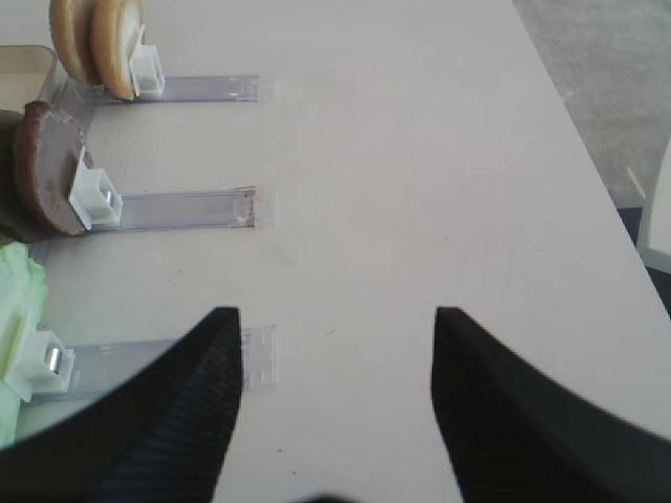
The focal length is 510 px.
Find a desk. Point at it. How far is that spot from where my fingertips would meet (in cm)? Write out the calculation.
Where the fingertips would meet: at (336, 340), depth ≈ 12.2 cm
Desk: at (398, 157), depth ≈ 40.9 cm
Ahead = object depth - fingertip depth = 40.9 - 12.2 = 28.7 cm
Right of the fingertips ≈ 4.9 cm
Down from the fingertips ≈ -8.8 cm
Total distance = √(ahead² + right² + down²) = √(28.7² + 4.9² + (-8.8)²) = 30.4 cm
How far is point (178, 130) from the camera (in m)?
0.409
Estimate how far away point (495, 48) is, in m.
0.510
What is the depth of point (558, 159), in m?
0.420
